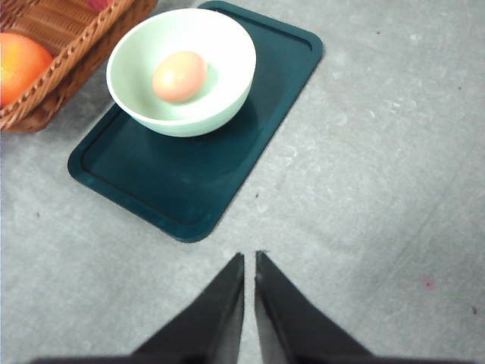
### Suppose a pointer is wrongly resting on the egg at column 179, row 76 instead of the orange at column 26, row 60. To fix it, should it slide right or left in the picture?
left

### If the image were rotated 180 degrees, which side of the orange at column 26, row 60 would the egg at column 179, row 76 be on, left or right?
left

